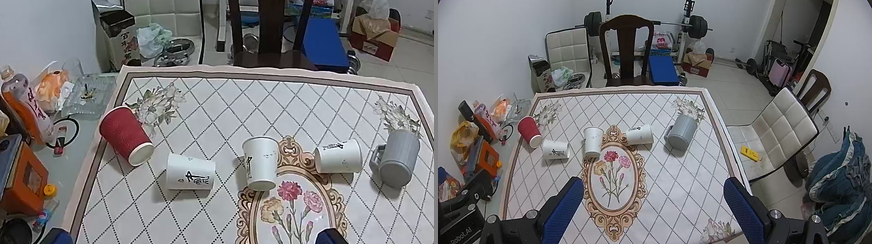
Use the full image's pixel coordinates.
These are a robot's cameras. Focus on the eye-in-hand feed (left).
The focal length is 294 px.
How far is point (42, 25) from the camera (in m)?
0.79
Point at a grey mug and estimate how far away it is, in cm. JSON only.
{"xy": [396, 156], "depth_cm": 48.7}
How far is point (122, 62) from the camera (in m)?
1.24
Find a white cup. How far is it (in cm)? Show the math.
Position in the image: (190, 172)
Endpoints: (165, 171), (215, 178)
Size in the image = √((215 - 165)² + (178 - 171)²) = 50 px
Real size ≈ 9.3 cm
Distance = focal length · real size / size in the image = 294 · 9.3 / 50 = 54.7 cm
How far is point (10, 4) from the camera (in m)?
0.62
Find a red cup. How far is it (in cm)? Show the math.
Position in the image: (125, 141)
Endpoints: (108, 112), (144, 161)
Size in the image = √((144 - 108)² + (161 - 112)²) = 61 px
Real size ≈ 12.9 cm
Distance = focal length · real size / size in the image = 294 · 12.9 / 61 = 62.2 cm
